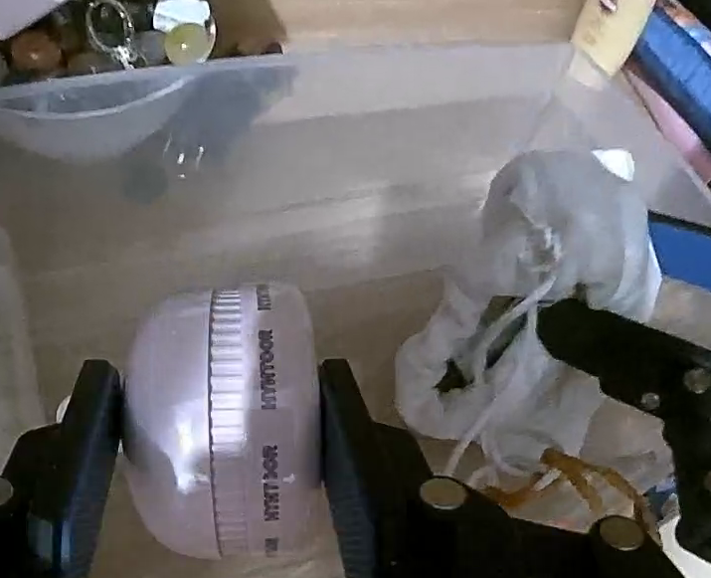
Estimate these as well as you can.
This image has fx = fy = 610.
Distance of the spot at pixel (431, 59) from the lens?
Depth: 0.203 m.

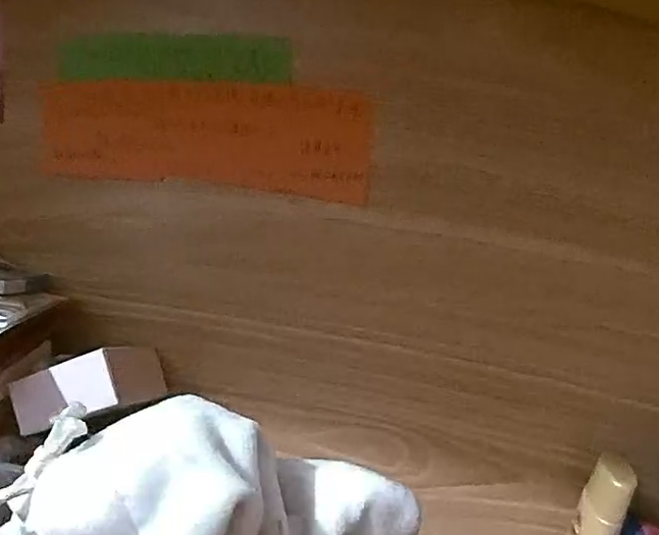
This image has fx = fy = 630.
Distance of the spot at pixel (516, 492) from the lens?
Depth: 0.373 m.

